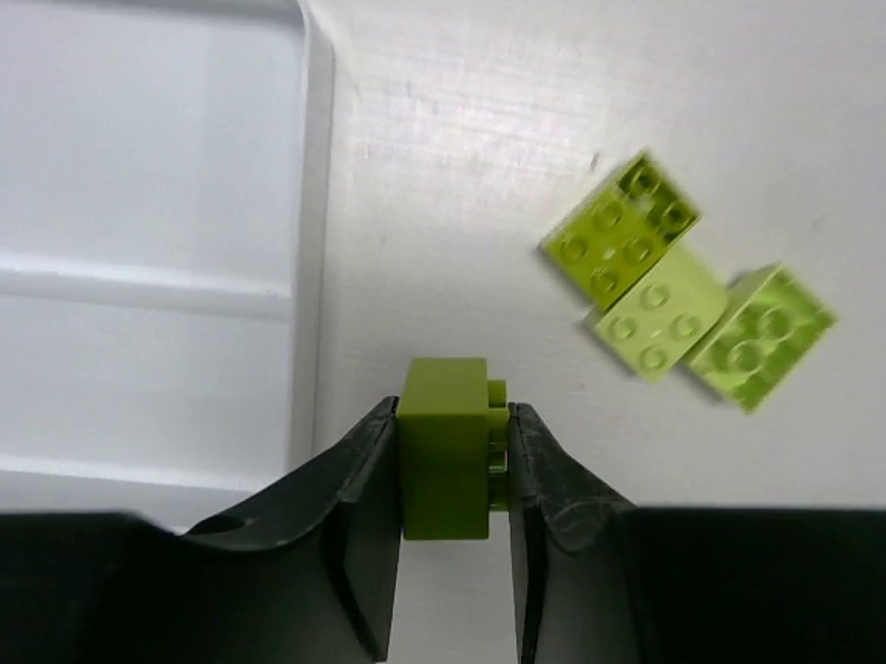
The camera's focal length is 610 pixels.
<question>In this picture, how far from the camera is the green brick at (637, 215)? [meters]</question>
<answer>That's 0.21 m.</answer>
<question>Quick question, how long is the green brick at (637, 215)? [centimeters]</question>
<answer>Estimated 5 cm.</answer>
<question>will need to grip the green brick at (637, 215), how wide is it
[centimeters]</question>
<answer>Looks like 3 cm.</answer>
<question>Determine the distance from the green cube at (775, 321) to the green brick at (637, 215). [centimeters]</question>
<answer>Estimated: 7 cm.</answer>
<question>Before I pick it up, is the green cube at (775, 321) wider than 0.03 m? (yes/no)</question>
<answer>yes</answer>
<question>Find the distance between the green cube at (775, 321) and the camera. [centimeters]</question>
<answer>Looks like 22 cm.</answer>
